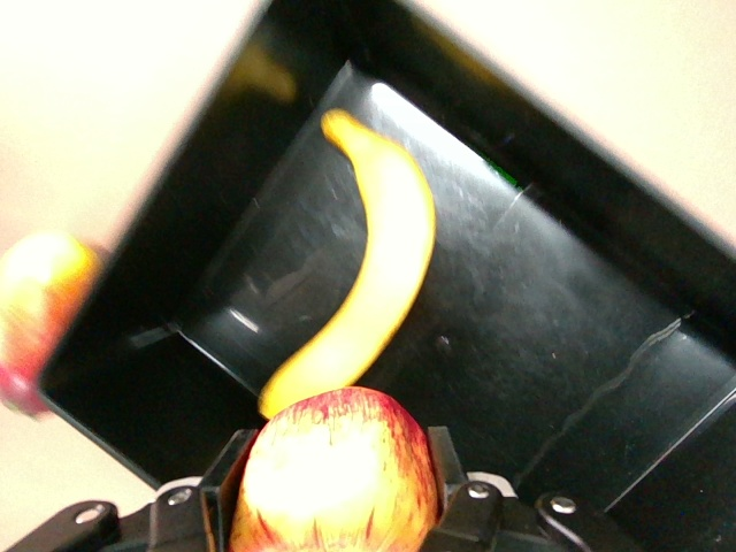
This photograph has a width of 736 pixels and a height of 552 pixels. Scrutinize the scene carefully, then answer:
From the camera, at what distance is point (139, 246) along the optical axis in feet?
0.71

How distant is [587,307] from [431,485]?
0.18m

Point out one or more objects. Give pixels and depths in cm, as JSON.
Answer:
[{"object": "box floor", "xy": [552, 334], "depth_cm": 27.1}, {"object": "red-and-yellow apple", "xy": [332, 490], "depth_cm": 11.9}]

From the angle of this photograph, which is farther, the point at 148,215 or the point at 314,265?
the point at 314,265

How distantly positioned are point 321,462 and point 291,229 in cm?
18.4

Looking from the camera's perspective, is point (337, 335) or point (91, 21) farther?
point (91, 21)

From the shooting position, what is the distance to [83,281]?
0.917ft

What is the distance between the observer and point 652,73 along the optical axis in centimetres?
24.0

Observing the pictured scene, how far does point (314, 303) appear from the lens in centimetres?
29.0

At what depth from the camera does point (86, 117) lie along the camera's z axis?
0.965 ft

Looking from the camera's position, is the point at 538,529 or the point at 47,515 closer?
the point at 538,529

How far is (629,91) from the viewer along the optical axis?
0.24m

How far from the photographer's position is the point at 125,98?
288 millimetres

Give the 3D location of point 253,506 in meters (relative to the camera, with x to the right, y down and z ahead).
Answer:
(-0.032, 0.062, 0.121)

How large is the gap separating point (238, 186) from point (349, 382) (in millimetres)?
130

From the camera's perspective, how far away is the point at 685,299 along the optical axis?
9.67 inches

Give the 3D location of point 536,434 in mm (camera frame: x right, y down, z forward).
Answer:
(106, 98, 284)
